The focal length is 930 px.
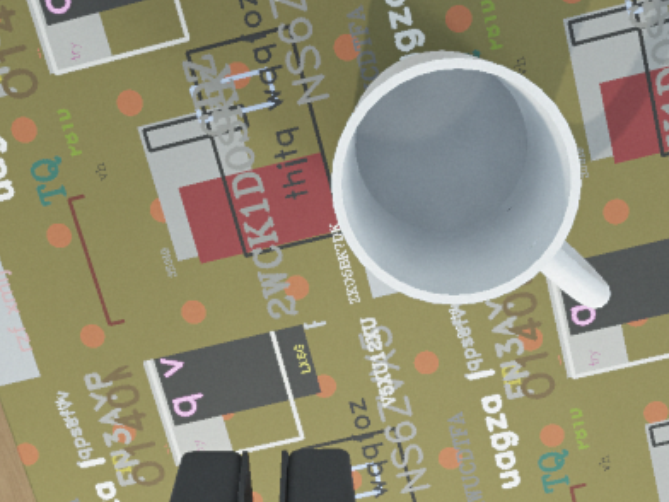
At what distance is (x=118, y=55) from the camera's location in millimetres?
384

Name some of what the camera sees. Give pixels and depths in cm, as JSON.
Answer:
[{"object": "mug", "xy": [461, 183], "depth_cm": 38.2}]

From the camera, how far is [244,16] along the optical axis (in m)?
0.38

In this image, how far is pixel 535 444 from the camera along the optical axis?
0.41m

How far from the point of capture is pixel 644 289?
0.39 meters

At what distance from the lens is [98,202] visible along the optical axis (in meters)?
0.40

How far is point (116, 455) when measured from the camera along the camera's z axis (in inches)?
16.74

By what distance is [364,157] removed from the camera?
38.3 cm
